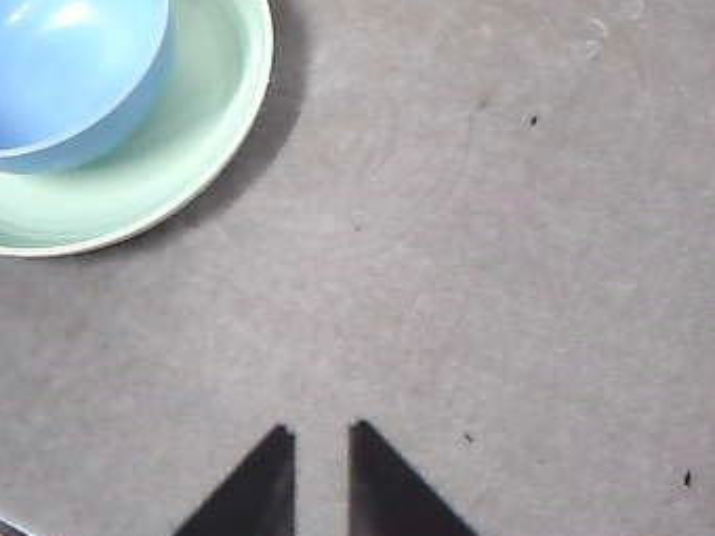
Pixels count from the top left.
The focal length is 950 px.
[request] Check the photo: how much farther is the plate @ (x=217, y=87) than the spot at pixel (x=591, y=379) (cm)? Leave out the unit.
[reply] 6.2
[request] The spot at pixel (x=577, y=7) and the plate @ (x=217, y=87): distance (cm)? Leave out the unit.
[reply] 17.5
[request] distance from the spot at pixel (x=591, y=379) to the bowl @ (x=30, y=34) (cm)? Leave out the unit.
[reply] 31.1
[request] Range to the bowl @ (x=30, y=34) (cm)? Leave out the unit.
[reply] 46.1
[request] The spot at pixel (x=64, y=74) and the spot at pixel (x=261, y=469): distance (cm)? Leave out the unit.
[reply] 39.4
[request] Of the spot at pixel (x=570, y=125) and the spot at pixel (x=261, y=469), which is a longer way from the camera?
[reply] spot at pixel (x=570, y=125)
[request] Is the camera more than 80 centimeters away from the spot at pixel (x=501, y=110)?
[reply] Nope
[request] Please tell me the depth of the spot at pixel (x=64, y=74) as seen from the camera. (Unit: cm) Leave out the unit.
[reply] 45.9
